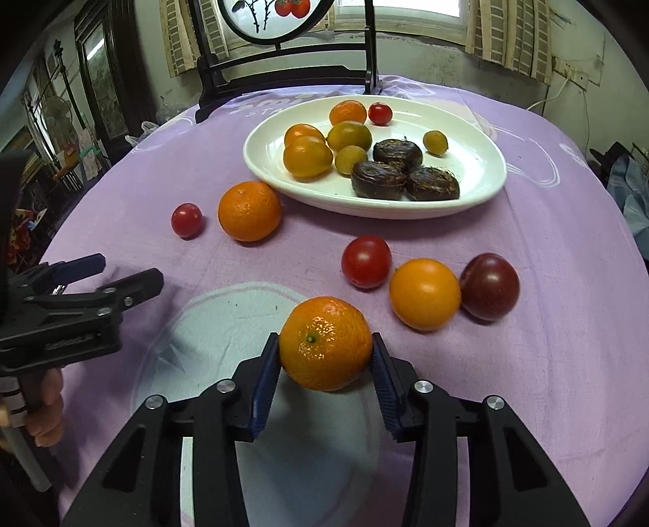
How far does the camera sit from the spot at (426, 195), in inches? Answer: 6.2 inches
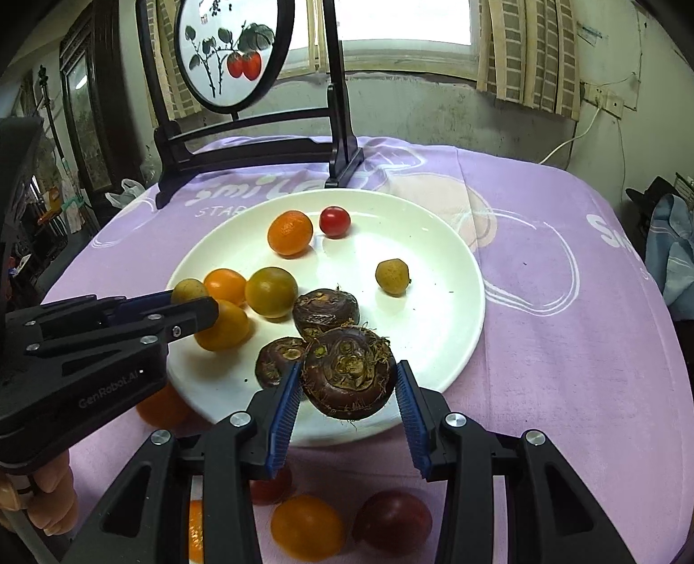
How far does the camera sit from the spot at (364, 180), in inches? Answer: 14.5 inches
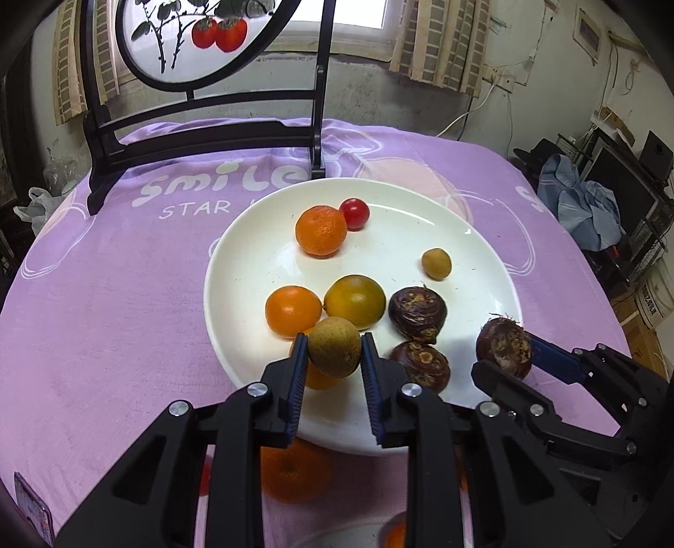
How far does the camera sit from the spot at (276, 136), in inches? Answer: 12.1 inches
